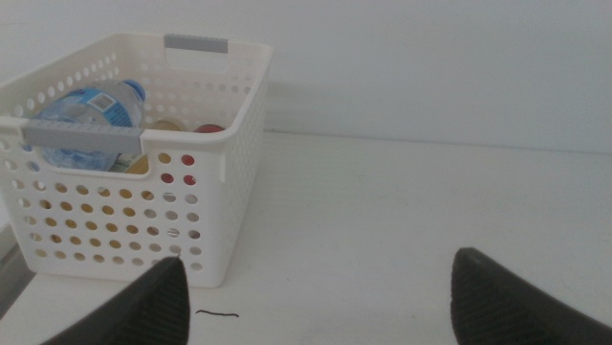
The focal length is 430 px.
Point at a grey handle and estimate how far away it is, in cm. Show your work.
Pixel: (196, 44)
Edges: (163, 40), (228, 46)
Size in pixels = sqrt((228 - 163)^2 + (46 - 40)^2) = 65 px
Real size ≈ 7.6 cm
Distance = focal length * real size / size in pixels = 430 * 7.6 / 65 = 50.3 cm
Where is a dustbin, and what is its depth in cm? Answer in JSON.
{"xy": [116, 220], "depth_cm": 32.2}
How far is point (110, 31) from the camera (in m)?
0.575
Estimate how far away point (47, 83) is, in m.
0.363
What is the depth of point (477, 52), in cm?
59.7
